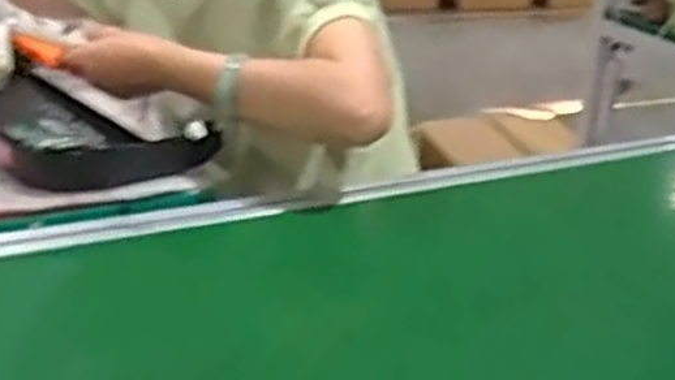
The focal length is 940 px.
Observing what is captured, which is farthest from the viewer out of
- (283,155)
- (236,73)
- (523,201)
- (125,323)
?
(283,155)

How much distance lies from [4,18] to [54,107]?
174 millimetres

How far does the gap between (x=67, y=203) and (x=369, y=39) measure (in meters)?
0.330

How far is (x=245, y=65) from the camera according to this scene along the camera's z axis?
3.074 ft

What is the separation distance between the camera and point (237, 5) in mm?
1074

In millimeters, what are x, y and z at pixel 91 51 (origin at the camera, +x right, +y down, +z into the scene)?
(-240, -140, 1006)

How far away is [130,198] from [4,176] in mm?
113

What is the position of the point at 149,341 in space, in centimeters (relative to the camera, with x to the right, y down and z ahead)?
(-15.3, 12.7, 83.7)

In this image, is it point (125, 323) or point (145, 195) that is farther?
point (145, 195)

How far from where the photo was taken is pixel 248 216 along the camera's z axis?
3.090ft

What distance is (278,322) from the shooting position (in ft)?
2.878

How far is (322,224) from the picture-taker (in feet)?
3.131

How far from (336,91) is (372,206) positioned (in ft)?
0.474

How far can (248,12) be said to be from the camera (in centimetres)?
106.1

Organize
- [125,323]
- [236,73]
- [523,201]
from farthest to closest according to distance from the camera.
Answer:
[523,201] → [236,73] → [125,323]

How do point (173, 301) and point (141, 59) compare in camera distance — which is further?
point (141, 59)

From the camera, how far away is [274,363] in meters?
0.860

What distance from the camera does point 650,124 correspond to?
8.364 feet

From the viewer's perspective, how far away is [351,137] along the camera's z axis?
36.12 inches

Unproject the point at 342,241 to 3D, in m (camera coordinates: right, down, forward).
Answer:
(0.006, 0.051, 0.951)

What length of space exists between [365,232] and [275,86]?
173 mm

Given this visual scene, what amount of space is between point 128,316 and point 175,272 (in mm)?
55

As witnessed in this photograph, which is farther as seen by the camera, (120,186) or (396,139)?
(396,139)
